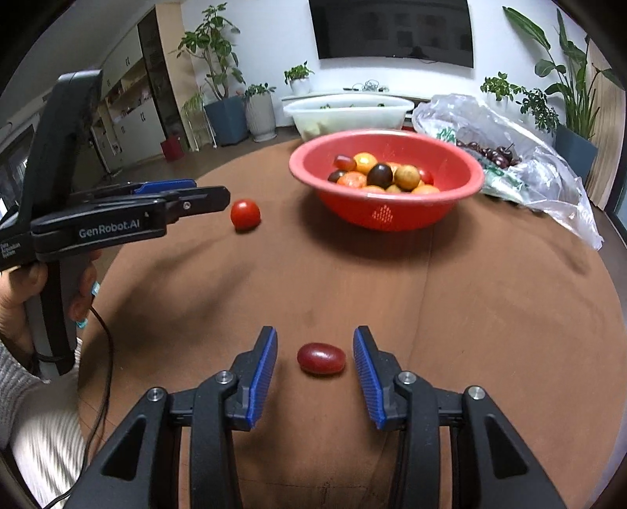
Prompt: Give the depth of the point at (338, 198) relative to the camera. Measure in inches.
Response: About 7.2 in.

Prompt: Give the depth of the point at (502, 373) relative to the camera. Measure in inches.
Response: About 4.3 in.

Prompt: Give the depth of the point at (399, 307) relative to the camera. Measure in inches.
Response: About 6.3 in.

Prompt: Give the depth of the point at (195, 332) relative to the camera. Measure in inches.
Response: About 6.5 in.

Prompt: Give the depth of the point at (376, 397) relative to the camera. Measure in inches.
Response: About 2.9 in.

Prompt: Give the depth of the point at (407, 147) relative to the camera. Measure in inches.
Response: About 10.4 in.

